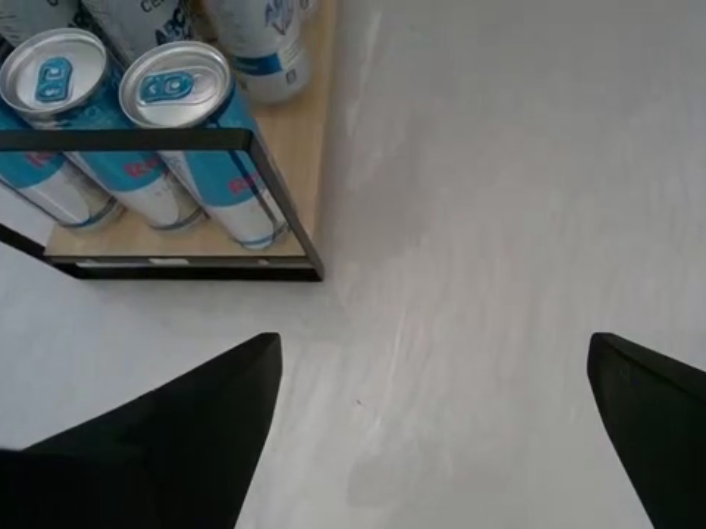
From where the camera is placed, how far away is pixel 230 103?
0.218 meters

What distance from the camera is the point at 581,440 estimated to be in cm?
30.5

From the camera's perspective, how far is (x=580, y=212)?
1.208ft

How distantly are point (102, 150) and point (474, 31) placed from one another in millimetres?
373

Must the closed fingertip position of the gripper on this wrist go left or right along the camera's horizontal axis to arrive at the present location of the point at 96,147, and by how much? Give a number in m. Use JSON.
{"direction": "left", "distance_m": 0.126}

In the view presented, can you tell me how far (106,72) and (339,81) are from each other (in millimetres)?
251

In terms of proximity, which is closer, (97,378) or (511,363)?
(511,363)

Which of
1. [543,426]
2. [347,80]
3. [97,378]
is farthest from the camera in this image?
[347,80]

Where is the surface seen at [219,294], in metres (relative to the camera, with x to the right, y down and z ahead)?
(-0.102, 0.023, 0.374)

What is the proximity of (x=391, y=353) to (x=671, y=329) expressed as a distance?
0.203 m

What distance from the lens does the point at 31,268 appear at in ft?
1.321

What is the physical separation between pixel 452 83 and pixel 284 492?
363mm

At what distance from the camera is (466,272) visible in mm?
359

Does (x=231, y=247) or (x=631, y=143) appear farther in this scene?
(x=631, y=143)

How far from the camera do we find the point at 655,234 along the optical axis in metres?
0.354

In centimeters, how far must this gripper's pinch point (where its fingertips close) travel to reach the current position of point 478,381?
23.8

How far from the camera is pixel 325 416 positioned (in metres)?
0.329

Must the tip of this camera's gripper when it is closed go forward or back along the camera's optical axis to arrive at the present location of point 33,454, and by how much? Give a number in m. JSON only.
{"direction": "back", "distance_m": 0.064}

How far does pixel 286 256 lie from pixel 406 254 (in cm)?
9.6

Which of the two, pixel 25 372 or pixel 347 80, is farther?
pixel 347 80

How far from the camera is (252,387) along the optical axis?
0.090m

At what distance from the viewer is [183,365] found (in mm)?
356

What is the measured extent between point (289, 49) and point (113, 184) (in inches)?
6.07

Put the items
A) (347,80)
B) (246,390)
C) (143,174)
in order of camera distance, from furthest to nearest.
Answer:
(347,80) → (143,174) → (246,390)

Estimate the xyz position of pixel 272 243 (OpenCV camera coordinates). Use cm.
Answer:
(-5.3, -1.4, 32.2)

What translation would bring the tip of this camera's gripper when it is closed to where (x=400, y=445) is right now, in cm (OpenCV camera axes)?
(1.4, 10.2, 20.8)

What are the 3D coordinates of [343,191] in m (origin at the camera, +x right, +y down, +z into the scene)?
(-0.007, -0.060, 0.397)
